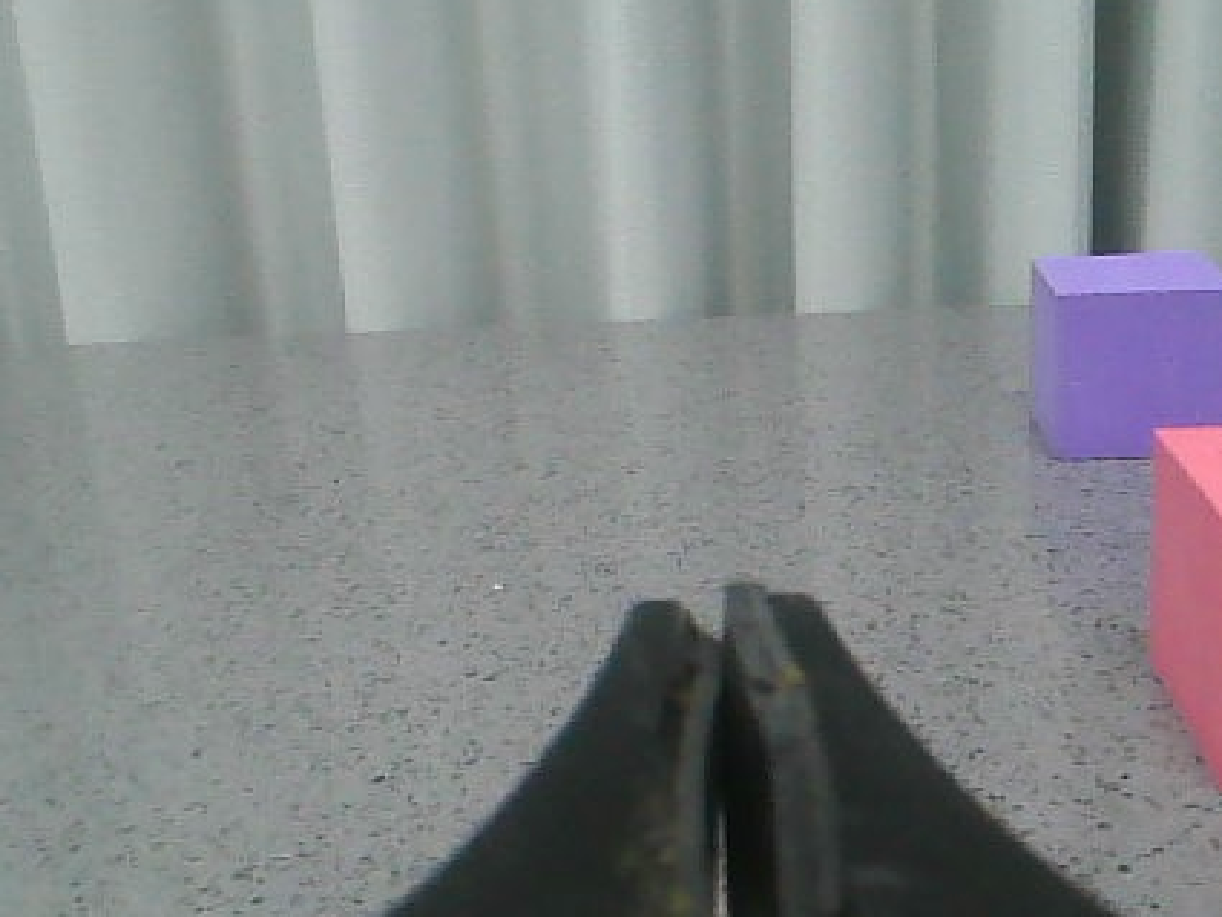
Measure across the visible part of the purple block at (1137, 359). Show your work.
Real size ≈ 7.3 cm
Opposite edges: (1137, 254), (1137, 455)
Apparent size = 455 − 254 = 201 px
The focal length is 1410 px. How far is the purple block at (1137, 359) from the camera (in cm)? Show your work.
Depth = focal length × real size / apparent size = 1410 × 7.3 / 201 = 51.2 cm
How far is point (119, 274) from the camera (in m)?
0.722
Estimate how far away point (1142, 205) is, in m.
0.710
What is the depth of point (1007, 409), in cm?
54.5
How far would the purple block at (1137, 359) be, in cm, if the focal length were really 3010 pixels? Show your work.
Depth = focal length × real size / apparent size = 3010 × 7.3 / 201 = 109.3 cm
